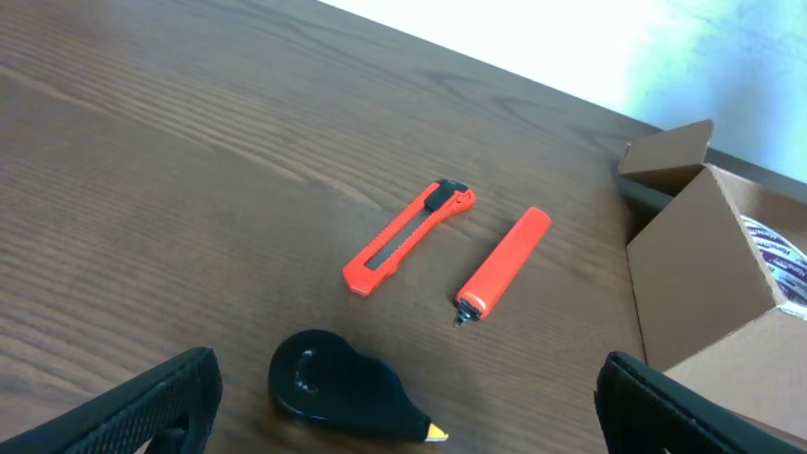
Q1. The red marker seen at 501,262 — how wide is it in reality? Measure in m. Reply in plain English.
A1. The width across the red marker seen at 501,262 works out to 0.021 m.

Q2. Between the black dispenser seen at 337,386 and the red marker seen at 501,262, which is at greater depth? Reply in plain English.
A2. Of the black dispenser seen at 337,386 and the red marker seen at 501,262, the one sitting further away is the red marker.

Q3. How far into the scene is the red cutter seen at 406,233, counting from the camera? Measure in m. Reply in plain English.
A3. From the lens, the red cutter seen at 406,233 is about 0.295 m away.

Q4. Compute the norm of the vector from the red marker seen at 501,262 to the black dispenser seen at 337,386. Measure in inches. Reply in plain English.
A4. The Euclidean distance from the red marker seen at 501,262 to the black dispenser seen at 337,386 measures 5.1 in.

